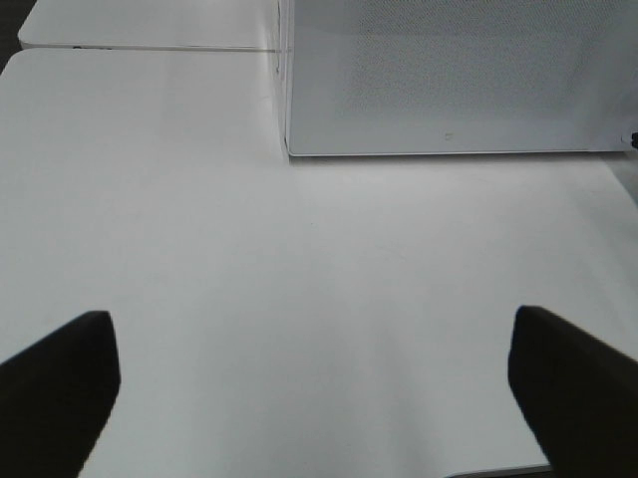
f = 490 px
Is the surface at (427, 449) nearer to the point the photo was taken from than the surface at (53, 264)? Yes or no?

yes

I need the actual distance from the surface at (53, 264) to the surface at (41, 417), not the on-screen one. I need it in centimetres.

38.1 centimeters

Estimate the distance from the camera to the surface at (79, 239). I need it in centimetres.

44.6 centimeters

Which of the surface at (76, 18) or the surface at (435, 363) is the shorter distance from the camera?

the surface at (435, 363)

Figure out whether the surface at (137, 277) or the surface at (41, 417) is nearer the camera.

the surface at (41, 417)

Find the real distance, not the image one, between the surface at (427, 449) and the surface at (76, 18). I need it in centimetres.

71.4 centimeters

